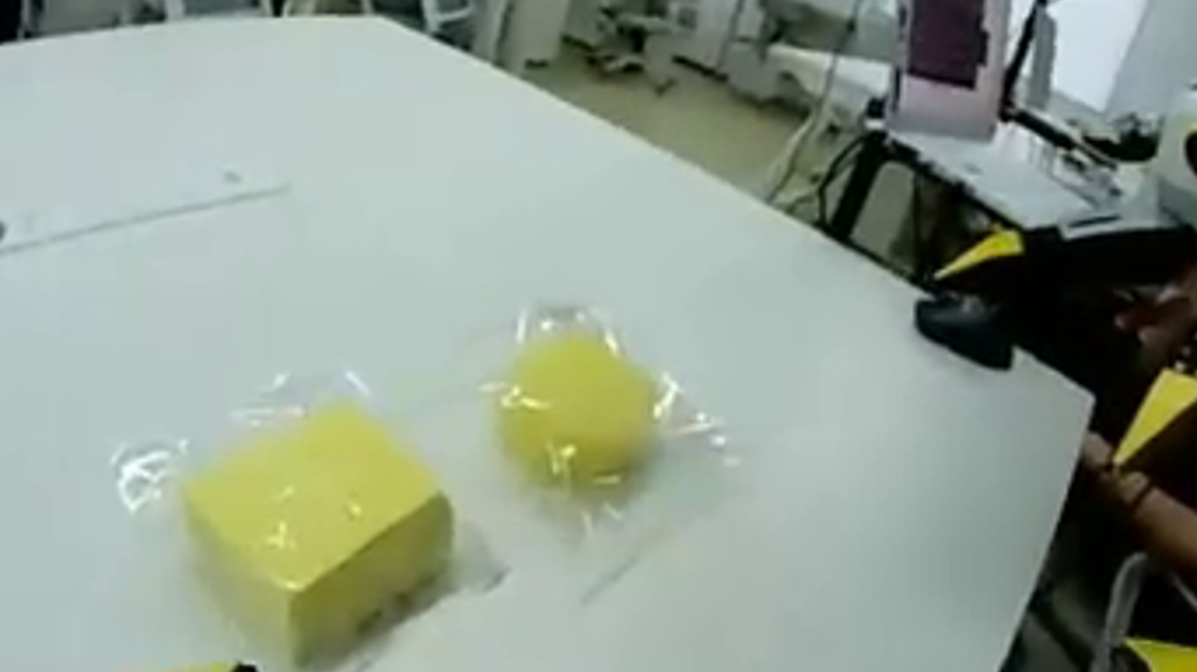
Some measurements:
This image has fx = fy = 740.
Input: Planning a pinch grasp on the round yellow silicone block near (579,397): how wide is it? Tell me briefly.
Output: Approximately 7.2 cm.
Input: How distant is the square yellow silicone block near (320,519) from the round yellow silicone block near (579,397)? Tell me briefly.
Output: They're about 13.9 cm apart.
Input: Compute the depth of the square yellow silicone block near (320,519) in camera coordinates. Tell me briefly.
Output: 22.6 cm or so.
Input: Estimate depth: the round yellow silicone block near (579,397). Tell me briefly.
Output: Roughly 33.8 cm from the viewpoint.
